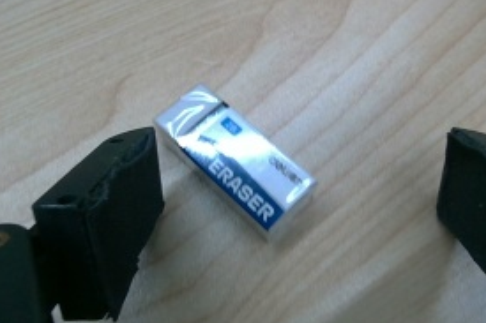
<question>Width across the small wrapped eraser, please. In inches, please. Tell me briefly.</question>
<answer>Approximately 0.7 inches.</answer>
